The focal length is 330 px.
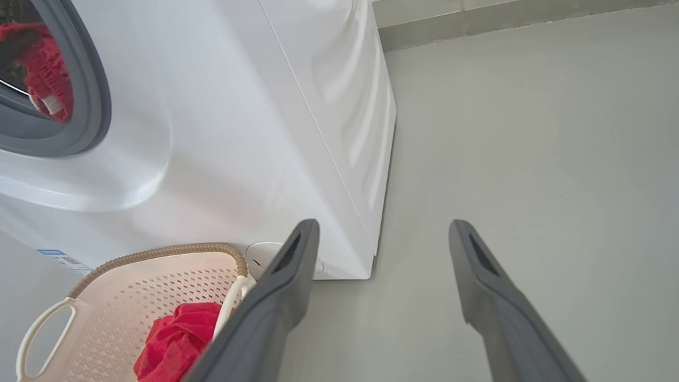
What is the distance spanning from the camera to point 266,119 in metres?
0.29

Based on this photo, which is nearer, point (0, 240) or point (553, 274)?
point (553, 274)

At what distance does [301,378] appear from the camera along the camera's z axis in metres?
0.45

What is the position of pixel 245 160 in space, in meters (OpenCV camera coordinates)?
(-0.091, -0.029, 0.331)

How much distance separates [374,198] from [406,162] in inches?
6.47

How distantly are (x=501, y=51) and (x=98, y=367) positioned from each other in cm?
105.9

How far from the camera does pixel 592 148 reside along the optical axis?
53.7cm

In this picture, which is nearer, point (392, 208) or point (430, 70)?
point (392, 208)

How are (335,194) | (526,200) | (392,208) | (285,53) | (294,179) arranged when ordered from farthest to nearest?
(392,208) → (526,200) → (335,194) → (294,179) → (285,53)

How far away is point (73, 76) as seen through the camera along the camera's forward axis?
316mm

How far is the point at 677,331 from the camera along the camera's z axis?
0.33 meters

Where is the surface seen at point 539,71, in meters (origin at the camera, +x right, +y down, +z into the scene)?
(0.465, -0.280, 0.732)

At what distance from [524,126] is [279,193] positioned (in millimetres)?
526

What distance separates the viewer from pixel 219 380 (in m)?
0.06

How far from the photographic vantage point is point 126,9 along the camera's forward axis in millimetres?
242

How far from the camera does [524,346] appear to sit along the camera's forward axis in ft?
0.20

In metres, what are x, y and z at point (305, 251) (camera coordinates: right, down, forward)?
(-0.010, 0.017, 0.094)

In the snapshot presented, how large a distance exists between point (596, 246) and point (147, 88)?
1.863ft

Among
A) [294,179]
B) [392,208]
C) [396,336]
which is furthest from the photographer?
[392,208]

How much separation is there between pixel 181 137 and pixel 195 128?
0.071 feet

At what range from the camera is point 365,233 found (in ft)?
1.56

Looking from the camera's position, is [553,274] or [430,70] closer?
[553,274]

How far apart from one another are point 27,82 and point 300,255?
1.793ft
